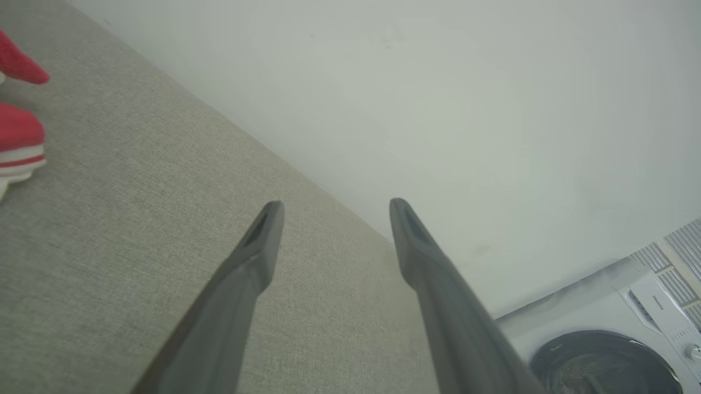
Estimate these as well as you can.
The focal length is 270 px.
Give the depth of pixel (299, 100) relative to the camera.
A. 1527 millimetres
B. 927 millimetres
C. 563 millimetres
C. 563 millimetres
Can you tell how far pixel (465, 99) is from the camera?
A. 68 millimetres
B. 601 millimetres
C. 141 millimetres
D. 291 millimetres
B. 601 millimetres
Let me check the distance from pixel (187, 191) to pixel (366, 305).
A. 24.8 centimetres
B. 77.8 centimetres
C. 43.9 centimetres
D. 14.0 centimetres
A. 24.8 centimetres
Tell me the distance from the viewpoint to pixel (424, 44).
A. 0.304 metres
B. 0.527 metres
B. 0.527 metres
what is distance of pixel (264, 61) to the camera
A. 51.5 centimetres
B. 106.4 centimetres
A. 51.5 centimetres
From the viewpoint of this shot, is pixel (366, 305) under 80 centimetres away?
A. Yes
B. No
A. Yes
